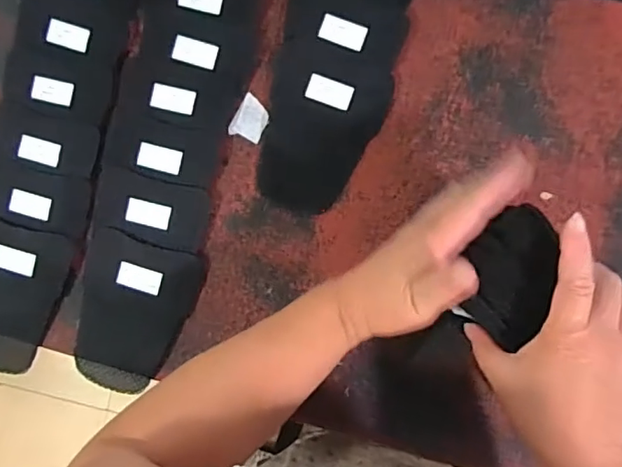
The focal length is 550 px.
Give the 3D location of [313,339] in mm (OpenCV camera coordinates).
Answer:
(2, 76, 388)

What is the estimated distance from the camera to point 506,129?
0.490m

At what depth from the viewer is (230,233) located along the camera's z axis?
1.616 ft

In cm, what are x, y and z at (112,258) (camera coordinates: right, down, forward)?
(-18.0, 2.3, 48.7)

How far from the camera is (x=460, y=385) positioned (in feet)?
1.536

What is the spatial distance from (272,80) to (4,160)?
255mm

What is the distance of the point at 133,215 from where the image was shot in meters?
0.486

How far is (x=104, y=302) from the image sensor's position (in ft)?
1.591

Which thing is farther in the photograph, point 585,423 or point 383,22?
point 383,22

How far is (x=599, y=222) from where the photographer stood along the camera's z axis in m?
0.480

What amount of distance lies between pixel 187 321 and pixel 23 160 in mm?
210

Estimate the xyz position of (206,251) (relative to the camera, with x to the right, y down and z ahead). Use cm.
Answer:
(-9.5, 1.7, 49.2)

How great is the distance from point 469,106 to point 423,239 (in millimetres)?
171

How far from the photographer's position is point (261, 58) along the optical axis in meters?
0.497

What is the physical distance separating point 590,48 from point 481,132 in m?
0.113

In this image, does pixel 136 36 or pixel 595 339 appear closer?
pixel 595 339

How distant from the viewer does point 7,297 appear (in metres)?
0.479

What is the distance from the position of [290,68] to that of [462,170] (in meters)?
0.174

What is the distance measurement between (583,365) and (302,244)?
0.236 metres

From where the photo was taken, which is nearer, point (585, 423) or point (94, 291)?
point (585, 423)

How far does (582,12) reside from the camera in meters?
0.493
